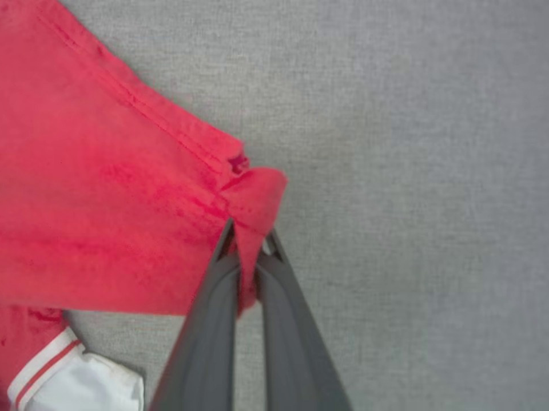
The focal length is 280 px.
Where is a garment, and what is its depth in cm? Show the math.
Pixel: (63, 187)
Opposite edges: (71, 308), (86, 31)
Apparent size = sqrt((86 - 71)^2 + (308 - 31)^2) = 277 px
Real size: about 18.3 cm
Depth = focal length * real size / apparent size = 280 * 18.3 / 277 = 18.5 cm
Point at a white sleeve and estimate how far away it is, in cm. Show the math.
Pixel: (93, 386)
Opposite edges: (45, 382), (142, 382)
Apparent size = 142 - 45 = 97 px
Real size: about 6.2 cm
Depth = focal length * real size / apparent size = 280 * 6.2 / 97 = 17.9 cm
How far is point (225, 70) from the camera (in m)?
0.177
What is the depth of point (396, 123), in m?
0.169
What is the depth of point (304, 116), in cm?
17.2
